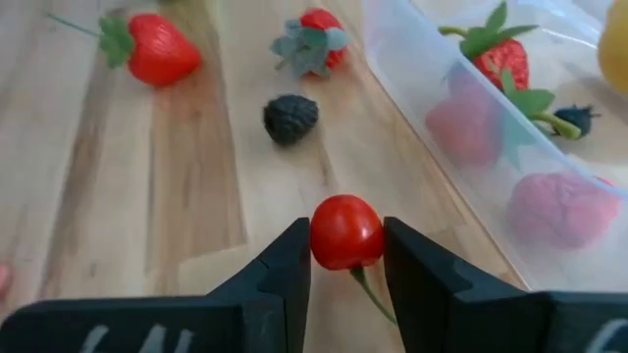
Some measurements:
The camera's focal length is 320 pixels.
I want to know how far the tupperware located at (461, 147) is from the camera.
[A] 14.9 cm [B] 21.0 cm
A
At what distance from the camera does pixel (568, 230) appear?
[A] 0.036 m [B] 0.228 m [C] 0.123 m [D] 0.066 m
C
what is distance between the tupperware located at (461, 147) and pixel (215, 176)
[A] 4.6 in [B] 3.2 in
A
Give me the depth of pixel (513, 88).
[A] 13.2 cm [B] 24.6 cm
A
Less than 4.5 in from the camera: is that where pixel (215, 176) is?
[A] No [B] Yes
A
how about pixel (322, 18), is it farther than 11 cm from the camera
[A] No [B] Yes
B
